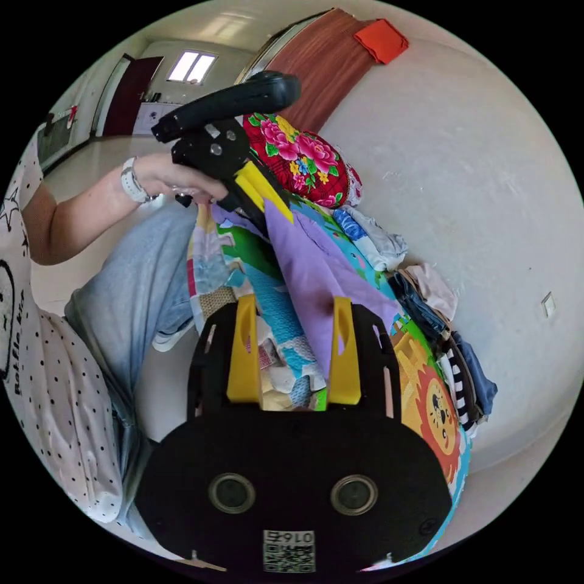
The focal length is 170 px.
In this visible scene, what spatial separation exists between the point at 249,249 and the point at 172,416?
0.819 m

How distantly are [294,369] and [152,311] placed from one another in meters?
0.336

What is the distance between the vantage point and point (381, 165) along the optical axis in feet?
3.052

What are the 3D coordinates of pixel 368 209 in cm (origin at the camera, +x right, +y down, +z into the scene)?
(57.4, -64.0, 108.5)

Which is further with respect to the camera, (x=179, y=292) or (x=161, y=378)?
(x=161, y=378)

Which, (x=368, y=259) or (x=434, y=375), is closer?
(x=434, y=375)

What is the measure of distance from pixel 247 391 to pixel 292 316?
233 millimetres

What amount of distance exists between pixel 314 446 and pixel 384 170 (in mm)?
1467

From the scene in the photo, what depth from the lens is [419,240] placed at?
0.875 m

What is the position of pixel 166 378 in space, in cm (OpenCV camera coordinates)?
(-59.0, 38.5, 64.4)

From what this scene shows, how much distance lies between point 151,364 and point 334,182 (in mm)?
1398

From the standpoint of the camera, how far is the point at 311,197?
2.747 ft

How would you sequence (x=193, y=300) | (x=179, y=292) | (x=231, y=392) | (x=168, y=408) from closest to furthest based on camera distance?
(x=231, y=392) < (x=193, y=300) < (x=179, y=292) < (x=168, y=408)

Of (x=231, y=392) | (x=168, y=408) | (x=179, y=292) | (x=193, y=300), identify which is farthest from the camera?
(x=168, y=408)

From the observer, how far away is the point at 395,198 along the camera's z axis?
0.929 meters

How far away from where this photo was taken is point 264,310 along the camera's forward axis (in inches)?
10.96

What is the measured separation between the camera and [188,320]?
0.711 meters

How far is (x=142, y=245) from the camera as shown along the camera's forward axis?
273 millimetres

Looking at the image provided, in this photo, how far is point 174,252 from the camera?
0.331m

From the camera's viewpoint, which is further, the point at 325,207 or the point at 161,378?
the point at 325,207

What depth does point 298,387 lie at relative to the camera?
9.32 inches

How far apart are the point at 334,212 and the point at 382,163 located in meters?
0.675

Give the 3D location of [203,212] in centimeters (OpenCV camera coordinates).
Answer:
(-21.9, -21.5, 37.1)
